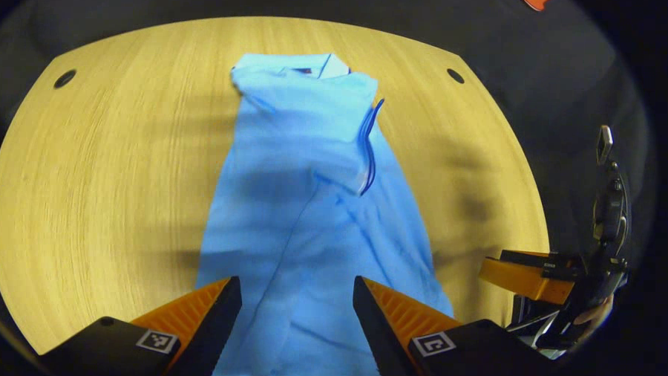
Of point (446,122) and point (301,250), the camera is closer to point (301,250).
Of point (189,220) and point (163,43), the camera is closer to point (189,220).
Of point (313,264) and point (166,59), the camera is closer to point (313,264).
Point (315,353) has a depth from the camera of 19 cm.
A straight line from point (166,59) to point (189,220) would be 33 cm long.
